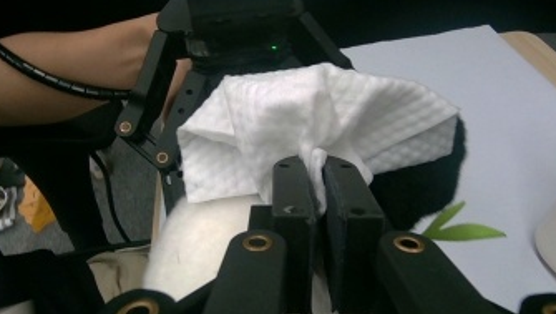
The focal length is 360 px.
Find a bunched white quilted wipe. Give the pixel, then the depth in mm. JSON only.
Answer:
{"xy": [314, 122], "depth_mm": 111}

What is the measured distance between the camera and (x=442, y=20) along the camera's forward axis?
743 mm

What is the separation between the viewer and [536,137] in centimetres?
41.5

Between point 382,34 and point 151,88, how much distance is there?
1.899 feet

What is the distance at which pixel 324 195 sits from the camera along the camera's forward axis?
0.10 metres

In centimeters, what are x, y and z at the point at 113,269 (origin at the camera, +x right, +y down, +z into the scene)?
(-20.0, 13.7, 43.5)

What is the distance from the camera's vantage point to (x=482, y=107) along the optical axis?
45.3 cm

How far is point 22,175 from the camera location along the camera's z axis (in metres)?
1.28

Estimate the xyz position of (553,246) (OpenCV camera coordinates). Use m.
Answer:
(0.228, 0.074, 0.298)

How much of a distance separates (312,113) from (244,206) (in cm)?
4.7

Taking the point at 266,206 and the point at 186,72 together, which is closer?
the point at 266,206

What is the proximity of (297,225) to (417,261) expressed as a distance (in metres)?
0.02

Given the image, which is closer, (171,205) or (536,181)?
(171,205)

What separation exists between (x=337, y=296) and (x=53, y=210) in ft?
1.90

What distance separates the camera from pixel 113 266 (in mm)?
440

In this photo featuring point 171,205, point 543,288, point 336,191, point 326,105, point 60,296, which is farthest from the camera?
point 60,296

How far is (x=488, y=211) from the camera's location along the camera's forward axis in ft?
1.16

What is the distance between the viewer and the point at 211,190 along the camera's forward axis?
14.0cm
